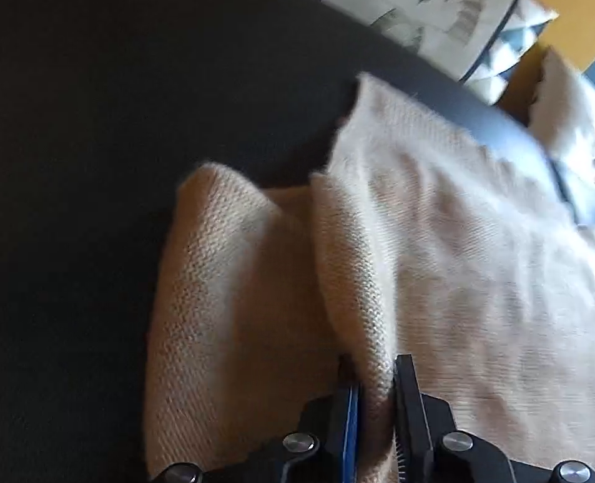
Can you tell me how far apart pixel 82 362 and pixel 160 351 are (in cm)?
3.4

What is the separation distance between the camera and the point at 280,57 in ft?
0.779

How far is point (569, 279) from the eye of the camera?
0.221 metres

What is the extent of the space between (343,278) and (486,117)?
292mm

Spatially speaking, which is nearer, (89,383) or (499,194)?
(89,383)

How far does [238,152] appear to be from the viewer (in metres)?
0.188

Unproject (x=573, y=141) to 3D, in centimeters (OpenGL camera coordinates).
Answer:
(60.0, 24.1, -67.7)

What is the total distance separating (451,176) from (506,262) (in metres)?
0.063

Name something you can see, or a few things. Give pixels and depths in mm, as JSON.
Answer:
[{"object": "cream knit sweater", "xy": [466, 253], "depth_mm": 190}]

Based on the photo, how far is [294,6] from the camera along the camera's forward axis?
0.916 ft

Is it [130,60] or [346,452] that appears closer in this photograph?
[346,452]

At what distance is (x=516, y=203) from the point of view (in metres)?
0.257

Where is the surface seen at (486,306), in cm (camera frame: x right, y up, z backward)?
(9.4, -3.3, -17.6)

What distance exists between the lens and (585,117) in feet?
2.154

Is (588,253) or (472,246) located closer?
(472,246)

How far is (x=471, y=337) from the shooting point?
16.3cm

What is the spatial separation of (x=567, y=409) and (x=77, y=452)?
24.1cm

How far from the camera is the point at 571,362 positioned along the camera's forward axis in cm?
18.2
